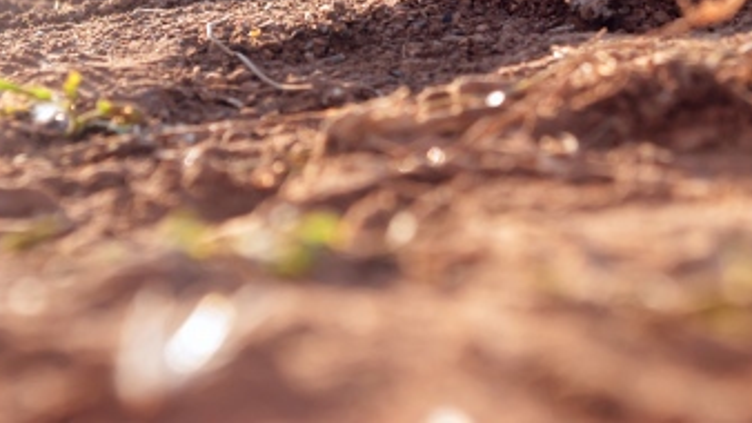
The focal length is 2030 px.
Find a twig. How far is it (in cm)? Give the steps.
Pixel: (250, 63)
Edges: (208, 36), (308, 90)
Span in the image = sqrt((308 - 208)^2 + (90 - 36)^2) = 114 px
Actual span: about 3.8 cm
Distance from the camera = focal length * actual span / span in the image = 2030 * 3.8 / 114 = 67.7 cm
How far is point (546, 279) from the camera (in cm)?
50.1
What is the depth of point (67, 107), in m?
0.644
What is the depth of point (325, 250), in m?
0.527
